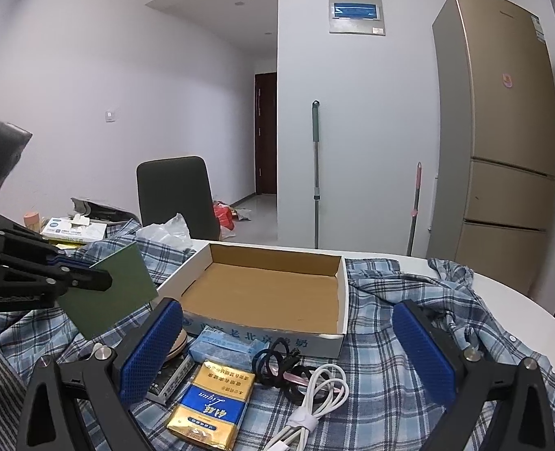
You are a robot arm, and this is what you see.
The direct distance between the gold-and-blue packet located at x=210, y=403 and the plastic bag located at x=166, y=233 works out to 393mm.
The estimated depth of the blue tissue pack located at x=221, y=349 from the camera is 228mm.
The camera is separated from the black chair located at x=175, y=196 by 1111mm.
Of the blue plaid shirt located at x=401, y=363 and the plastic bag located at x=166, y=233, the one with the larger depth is the plastic bag.
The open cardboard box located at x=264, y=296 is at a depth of 360mm.
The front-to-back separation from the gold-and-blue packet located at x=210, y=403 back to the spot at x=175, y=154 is 2153mm.
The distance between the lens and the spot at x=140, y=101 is 1730mm.
